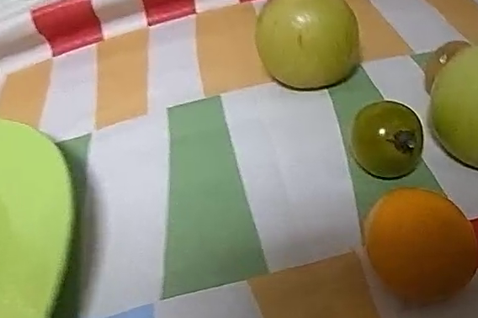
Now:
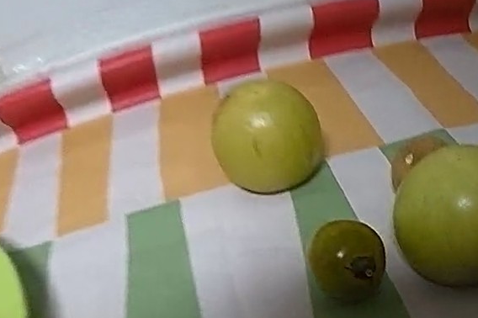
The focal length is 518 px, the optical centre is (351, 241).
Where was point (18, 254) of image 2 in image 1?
[59, 143]
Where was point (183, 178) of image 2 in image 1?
[222, 78]
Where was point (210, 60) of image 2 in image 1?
out of view
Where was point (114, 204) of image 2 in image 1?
[154, 100]
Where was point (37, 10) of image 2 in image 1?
out of view
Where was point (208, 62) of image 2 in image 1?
out of view
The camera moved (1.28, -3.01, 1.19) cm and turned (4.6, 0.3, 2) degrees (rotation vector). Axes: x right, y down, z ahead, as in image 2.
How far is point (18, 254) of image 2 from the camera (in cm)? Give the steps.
Match in image 1: (59, 143)
Lens distortion: too large to triangulate
Estimated depth ≈ 21.6 cm
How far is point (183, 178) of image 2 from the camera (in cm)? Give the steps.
Match in image 1: (222, 78)
Lens distortion: too large to triangulate
Estimated depth ≈ 24.5 cm
